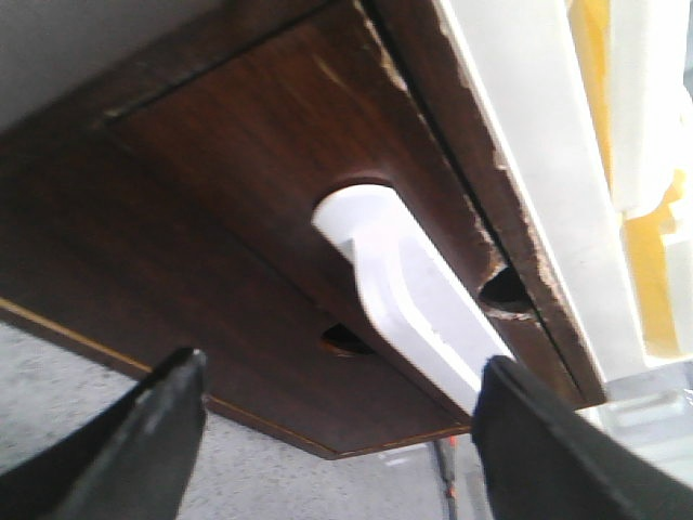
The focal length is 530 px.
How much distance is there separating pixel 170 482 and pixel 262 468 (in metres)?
0.272

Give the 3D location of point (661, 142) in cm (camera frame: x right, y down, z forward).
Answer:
(10.6, -3.2, 18.1)

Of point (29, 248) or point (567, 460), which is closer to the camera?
point (567, 460)

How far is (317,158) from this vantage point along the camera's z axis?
0.161 meters

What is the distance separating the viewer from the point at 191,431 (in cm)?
9.6

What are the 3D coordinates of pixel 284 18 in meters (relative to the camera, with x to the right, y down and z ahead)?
(-0.015, -0.051, 0.127)

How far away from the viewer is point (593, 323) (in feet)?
0.919

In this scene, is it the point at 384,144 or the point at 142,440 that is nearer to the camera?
the point at 142,440

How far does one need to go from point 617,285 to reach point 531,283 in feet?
0.167

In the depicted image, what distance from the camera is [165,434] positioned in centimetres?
8.5

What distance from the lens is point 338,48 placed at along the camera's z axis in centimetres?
13.3

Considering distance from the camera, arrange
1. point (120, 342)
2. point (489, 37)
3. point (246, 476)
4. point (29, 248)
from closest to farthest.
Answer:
point (489, 37) → point (29, 248) → point (120, 342) → point (246, 476)

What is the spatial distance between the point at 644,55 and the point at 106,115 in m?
0.151

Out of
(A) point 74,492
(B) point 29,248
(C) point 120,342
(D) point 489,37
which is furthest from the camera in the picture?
(C) point 120,342

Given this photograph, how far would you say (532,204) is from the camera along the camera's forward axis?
0.199 meters

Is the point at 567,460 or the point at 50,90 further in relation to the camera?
the point at 50,90

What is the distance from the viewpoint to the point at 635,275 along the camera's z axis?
0.254m

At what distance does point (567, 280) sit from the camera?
0.805 ft

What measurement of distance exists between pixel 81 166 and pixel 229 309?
0.293 feet

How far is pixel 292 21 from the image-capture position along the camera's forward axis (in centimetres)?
12.7

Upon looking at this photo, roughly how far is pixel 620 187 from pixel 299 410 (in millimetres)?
218

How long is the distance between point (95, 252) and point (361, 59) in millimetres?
120

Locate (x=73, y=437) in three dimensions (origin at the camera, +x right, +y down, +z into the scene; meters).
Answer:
(-0.037, 0.027, 0.071)
